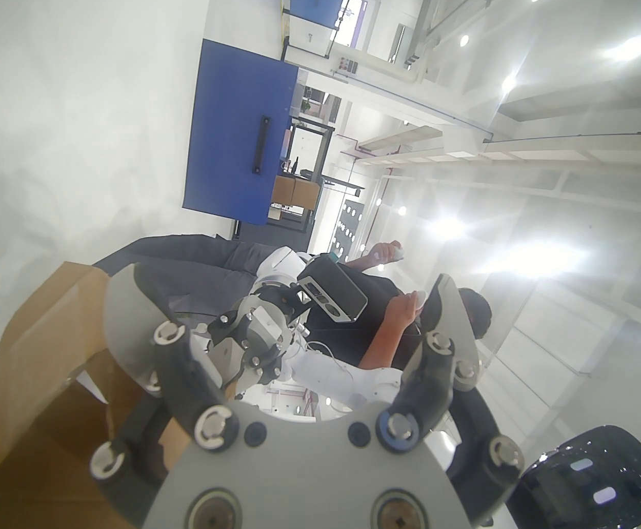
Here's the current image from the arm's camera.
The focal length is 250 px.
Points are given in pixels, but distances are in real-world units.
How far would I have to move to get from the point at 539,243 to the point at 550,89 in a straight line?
2.7 m
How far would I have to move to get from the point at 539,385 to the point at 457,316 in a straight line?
5.9 m
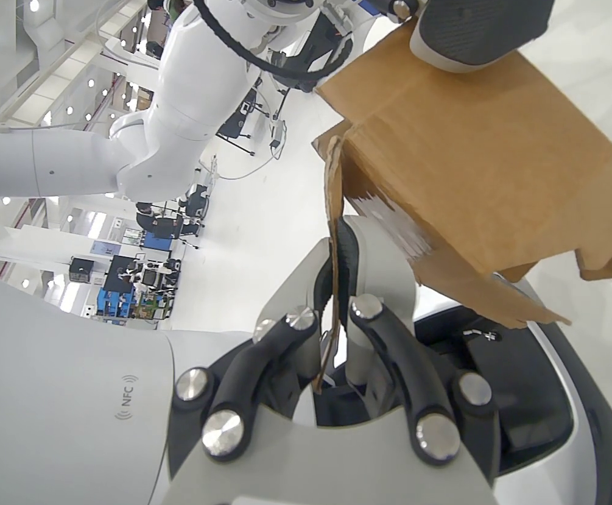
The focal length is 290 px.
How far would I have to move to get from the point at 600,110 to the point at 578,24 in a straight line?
0.1 m
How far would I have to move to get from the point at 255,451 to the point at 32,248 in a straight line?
5.0 m
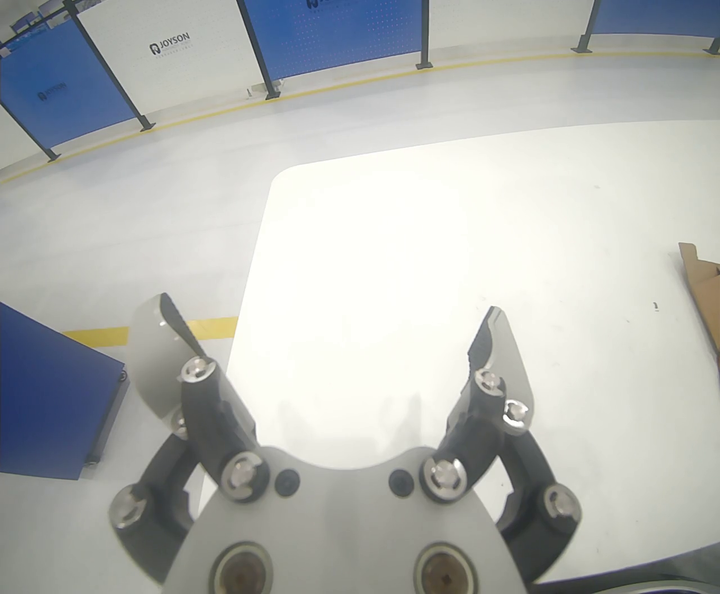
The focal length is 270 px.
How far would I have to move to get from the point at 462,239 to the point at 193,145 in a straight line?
2.8 m
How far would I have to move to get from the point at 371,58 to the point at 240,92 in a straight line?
1.4 m
